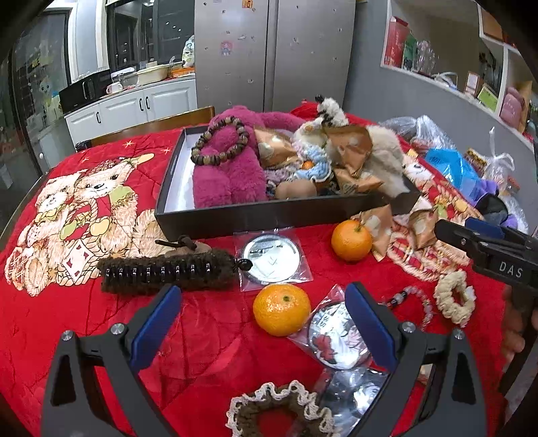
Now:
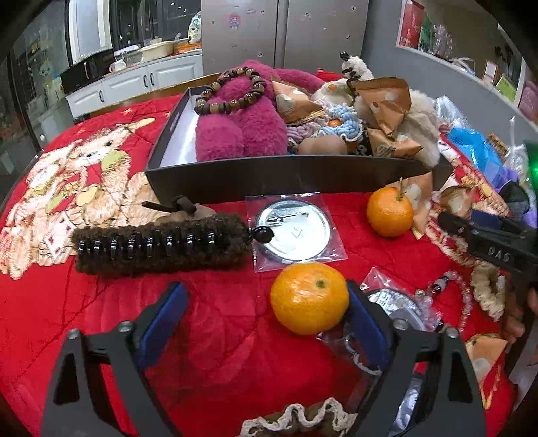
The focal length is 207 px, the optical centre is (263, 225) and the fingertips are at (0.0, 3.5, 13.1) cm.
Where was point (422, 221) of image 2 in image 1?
[383, 245]
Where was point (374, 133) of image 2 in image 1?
[340, 173]
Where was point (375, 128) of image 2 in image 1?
[342, 168]
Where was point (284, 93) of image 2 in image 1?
[265, 141]
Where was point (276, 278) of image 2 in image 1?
[256, 295]
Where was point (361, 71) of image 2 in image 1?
[334, 113]
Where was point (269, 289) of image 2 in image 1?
[252, 303]
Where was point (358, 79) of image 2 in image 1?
[331, 121]
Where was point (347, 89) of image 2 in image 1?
[321, 130]
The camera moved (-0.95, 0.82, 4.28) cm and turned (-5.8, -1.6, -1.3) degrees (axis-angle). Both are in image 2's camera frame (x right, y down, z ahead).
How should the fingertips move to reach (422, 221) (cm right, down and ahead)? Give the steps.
Same point in image 1: (383, 245)
Lens distortion: too large to triangulate
Depth by eye ≈ 13.9 cm
Right of the camera ≈ 13.6 cm
Down from the camera ≈ -0.3 cm
Offset = (right, down, depth) - fingertips = (13.6, -0.3, 13.9) - (0.0, 3.5, 13.1) = (13.6, -3.8, 0.8) cm
Would closing now pinch that exact spot? no
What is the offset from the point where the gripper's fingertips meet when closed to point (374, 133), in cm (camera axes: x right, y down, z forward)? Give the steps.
Same point in image 1: (340, 173)
Lens distortion: too large to triangulate
Depth by eye ≈ 14.8 cm
Right of the camera ≈ 9.6 cm
Down from the camera ≈ -7.9 cm
Offset = (right, down, depth) - fingertips = (9.6, -7.9, 14.8) - (0.0, 3.5, 13.1) = (9.6, -11.4, 1.7) cm
Would closing now pinch that exact spot? no
